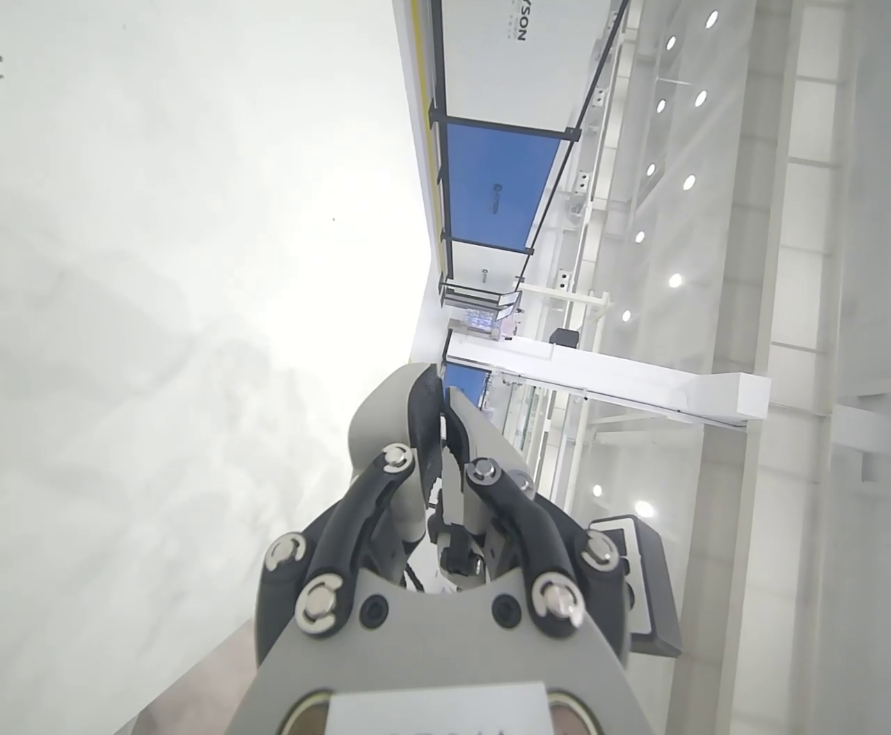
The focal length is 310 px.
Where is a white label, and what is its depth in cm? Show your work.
Position in the image: (505, 708)
Opposite edges: (329, 708), (548, 708)
Size in pixels = 548 − 329 = 219 px
Actual size ≈ 3.3 cm
Distance from the camera = focal length × actual size ÷ size in pixels = 310 × 3.3 ÷ 219 = 4.7 cm
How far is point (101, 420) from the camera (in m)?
0.133
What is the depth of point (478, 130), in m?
1.711
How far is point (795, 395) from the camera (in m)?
2.518
